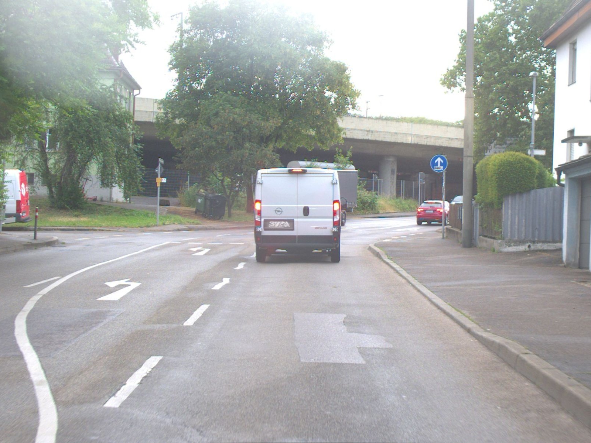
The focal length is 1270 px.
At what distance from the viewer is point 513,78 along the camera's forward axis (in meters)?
61.4

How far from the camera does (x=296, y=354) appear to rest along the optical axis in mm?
12442

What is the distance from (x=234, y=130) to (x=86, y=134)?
34.9ft

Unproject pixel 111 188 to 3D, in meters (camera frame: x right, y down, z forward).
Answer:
(-10.38, -1.86, 71.59)

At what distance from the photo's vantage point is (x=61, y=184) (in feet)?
214

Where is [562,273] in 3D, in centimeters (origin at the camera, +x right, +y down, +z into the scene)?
(539, 105, 2552)

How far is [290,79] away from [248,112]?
490cm

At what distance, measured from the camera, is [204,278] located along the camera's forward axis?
77.5 ft

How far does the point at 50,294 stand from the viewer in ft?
63.5

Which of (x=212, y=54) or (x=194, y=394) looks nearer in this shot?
(x=194, y=394)

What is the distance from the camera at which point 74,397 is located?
954 centimetres

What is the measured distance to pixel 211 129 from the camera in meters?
71.7

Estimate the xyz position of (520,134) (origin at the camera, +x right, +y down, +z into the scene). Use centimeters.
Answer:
(1141, -437, 6402)

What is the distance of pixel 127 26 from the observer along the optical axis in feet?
91.4

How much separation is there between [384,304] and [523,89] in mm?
44286

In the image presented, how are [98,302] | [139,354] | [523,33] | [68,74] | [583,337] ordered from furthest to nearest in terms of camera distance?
1. [523,33]
2. [68,74]
3. [98,302]
4. [583,337]
5. [139,354]

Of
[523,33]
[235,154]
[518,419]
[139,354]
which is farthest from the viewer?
[235,154]

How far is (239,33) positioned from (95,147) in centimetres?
1690

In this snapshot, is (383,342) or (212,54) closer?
(383,342)

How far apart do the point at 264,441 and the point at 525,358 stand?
4.29 metres

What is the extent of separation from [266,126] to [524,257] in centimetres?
4254

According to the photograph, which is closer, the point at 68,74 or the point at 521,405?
the point at 521,405

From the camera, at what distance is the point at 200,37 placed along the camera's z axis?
77244 millimetres
